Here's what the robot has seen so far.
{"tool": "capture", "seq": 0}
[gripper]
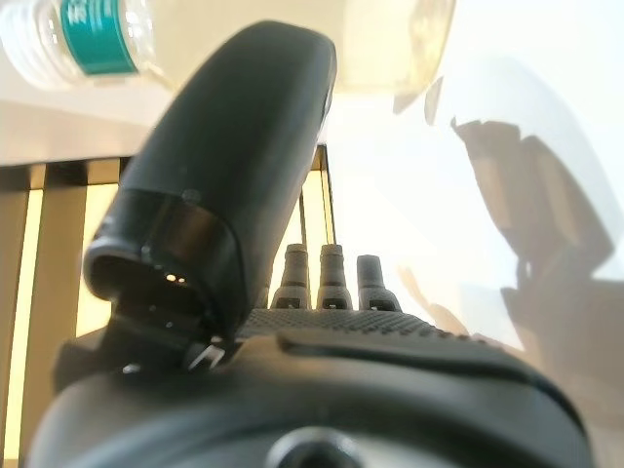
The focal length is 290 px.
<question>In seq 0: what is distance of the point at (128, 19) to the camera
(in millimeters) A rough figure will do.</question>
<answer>~129 mm</answer>
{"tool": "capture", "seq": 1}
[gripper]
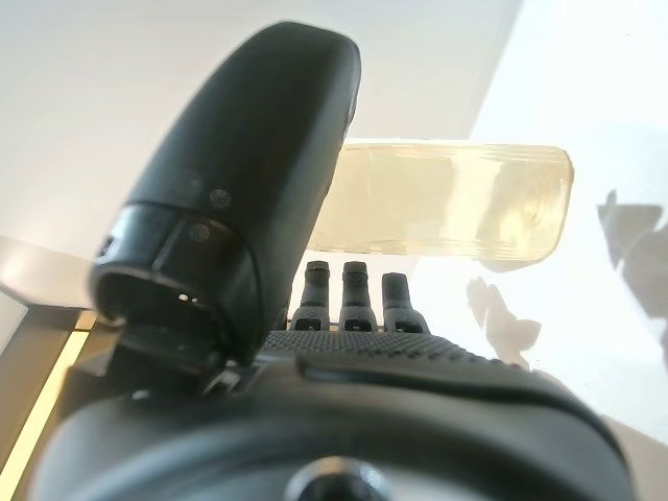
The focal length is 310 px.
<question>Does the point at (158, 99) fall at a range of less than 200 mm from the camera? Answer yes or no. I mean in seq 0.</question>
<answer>no</answer>
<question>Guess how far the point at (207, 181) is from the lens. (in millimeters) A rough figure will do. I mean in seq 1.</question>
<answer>~55 mm</answer>
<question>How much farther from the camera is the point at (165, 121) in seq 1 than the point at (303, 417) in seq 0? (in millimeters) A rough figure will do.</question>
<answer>240 mm</answer>
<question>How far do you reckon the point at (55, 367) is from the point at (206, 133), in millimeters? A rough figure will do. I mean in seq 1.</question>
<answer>~824 mm</answer>
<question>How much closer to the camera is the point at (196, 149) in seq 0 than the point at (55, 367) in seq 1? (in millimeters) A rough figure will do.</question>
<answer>594 mm</answer>
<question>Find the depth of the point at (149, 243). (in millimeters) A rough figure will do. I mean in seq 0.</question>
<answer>~50 mm</answer>
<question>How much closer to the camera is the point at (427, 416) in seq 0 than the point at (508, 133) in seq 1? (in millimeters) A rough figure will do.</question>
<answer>140 mm</answer>
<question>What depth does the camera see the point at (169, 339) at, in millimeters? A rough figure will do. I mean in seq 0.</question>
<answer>~56 mm</answer>
